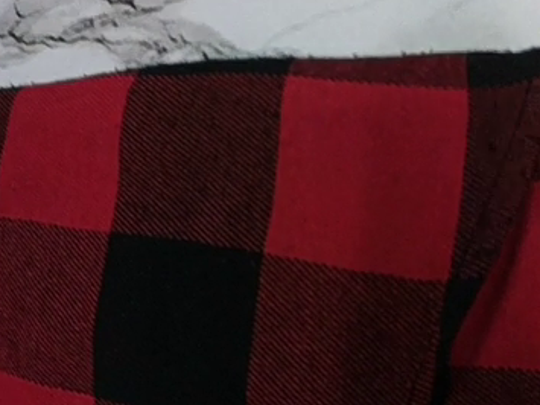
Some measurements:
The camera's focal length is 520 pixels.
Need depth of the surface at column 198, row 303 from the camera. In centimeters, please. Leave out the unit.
10.9
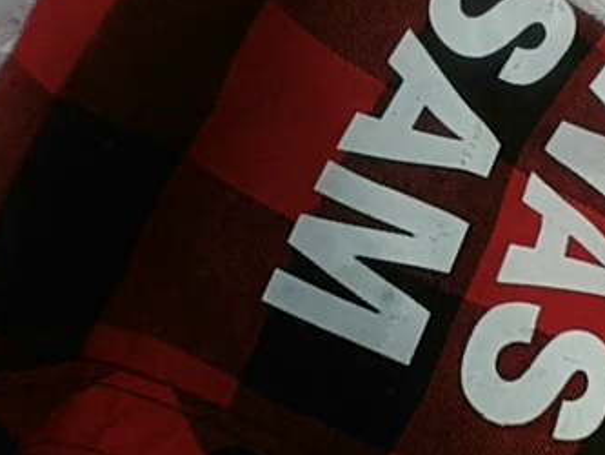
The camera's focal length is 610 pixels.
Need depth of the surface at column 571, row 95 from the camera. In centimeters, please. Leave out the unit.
13.7
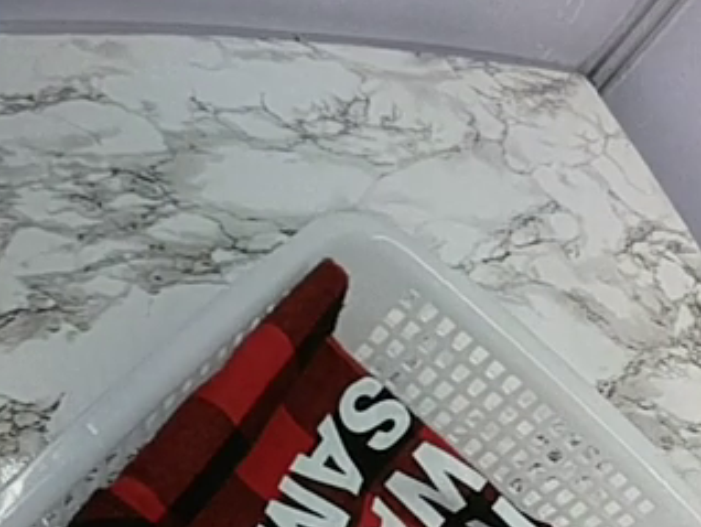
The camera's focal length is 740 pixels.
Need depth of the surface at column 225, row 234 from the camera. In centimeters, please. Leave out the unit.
44.0
